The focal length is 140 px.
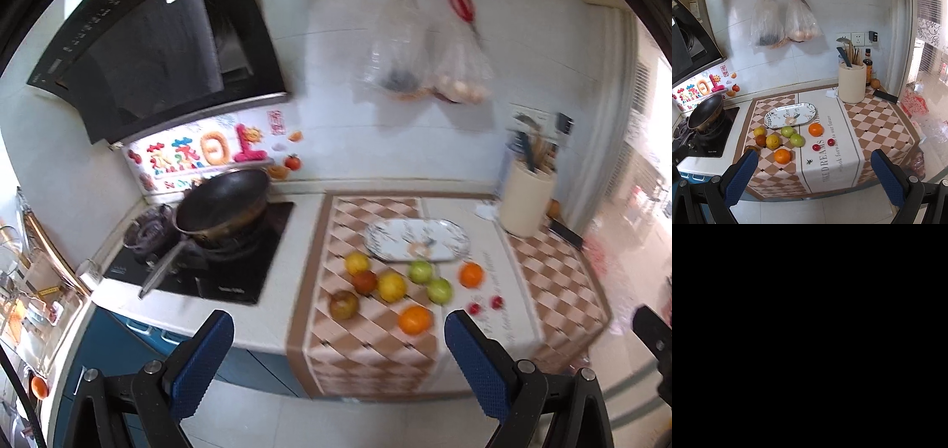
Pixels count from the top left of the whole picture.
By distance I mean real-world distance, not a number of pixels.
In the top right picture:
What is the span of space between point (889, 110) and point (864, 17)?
22.25 inches

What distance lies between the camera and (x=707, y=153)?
593 millimetres

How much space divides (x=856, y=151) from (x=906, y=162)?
40.1 cm

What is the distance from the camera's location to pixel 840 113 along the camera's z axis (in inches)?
27.20

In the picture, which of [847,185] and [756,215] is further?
[756,215]

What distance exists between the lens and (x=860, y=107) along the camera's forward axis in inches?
27.81

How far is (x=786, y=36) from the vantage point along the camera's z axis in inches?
25.08

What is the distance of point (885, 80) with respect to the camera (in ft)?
2.747

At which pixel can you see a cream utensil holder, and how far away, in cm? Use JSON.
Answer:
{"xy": [851, 82], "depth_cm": 65.0}

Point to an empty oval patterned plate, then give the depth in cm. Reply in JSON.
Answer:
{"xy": [791, 114], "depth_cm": 73.0}

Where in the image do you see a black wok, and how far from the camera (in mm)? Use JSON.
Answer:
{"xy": [706, 112], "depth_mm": 749}

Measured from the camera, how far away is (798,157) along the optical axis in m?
0.541

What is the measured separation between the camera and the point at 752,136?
2.155 feet

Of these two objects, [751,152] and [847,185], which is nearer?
[751,152]

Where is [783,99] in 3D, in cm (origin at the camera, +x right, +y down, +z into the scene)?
(-17.1, -7.9, 85.6)

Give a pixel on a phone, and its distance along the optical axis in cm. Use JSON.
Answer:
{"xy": [885, 96], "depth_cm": 72.9}

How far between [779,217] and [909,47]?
1.615 meters

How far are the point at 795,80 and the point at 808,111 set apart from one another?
269 millimetres

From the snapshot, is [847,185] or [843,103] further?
[843,103]

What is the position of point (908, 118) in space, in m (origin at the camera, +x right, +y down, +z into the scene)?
(0.523, 0.036, 0.585)

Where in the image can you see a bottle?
(868, 65)

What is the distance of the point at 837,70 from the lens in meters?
0.854
